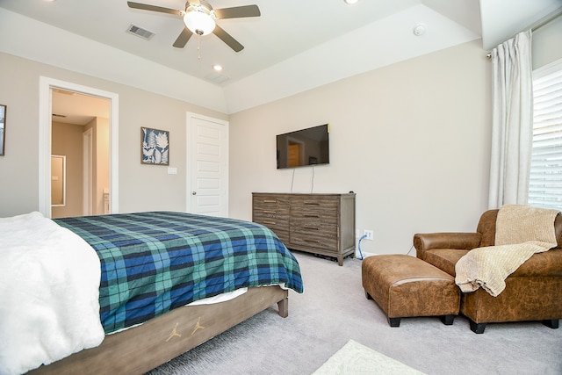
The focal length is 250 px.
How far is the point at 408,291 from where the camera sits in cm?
174

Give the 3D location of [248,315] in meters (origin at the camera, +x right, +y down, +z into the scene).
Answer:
(-0.22, 0.86, 1.65)

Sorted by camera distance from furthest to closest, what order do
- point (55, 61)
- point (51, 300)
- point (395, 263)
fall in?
point (55, 61), point (395, 263), point (51, 300)

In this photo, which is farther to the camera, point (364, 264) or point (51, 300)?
point (364, 264)

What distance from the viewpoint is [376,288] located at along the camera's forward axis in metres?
1.95

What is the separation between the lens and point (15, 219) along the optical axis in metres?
1.84

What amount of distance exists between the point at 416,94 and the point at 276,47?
1976mm

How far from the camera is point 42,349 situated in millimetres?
854

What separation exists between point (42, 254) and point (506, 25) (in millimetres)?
3685

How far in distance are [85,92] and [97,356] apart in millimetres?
3746

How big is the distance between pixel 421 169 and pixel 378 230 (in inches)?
37.0

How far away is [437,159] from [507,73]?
38.9 inches

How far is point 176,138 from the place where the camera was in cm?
446

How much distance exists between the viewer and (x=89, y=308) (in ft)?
3.10

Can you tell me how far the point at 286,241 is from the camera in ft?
12.4

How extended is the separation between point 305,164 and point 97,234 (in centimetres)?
302

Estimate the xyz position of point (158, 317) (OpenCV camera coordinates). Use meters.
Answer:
(-0.60, 0.64, 1.22)

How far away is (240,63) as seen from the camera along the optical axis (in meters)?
3.96

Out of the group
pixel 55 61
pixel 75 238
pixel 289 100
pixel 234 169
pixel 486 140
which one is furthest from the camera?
pixel 234 169

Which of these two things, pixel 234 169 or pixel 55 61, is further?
pixel 234 169

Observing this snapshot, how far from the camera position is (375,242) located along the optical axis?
3.38m

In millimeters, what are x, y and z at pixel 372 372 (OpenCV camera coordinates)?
(442, 893, 1195)
